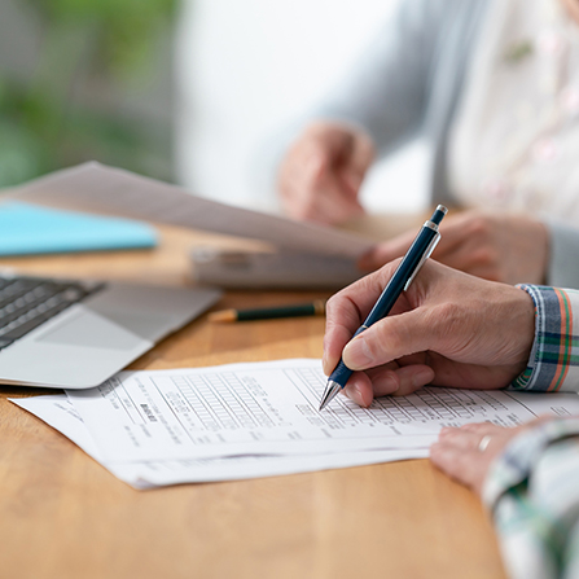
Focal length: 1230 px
* **3D dist the ballpoint pen at column 391, row 295 to the white document at column 283, row 413 (inches):** 4
* **the ballpoint pen at column 391, row 295 depth (from camera) (inches):** 30
* **lens-to-point at column 488, row 316 distance (inches):** 30
* **more remote of the blue folder and the white document at column 283, row 413:** blue folder
* **far object the point at column 478, row 57 vs the point at column 435, row 286:** point at column 478, row 57
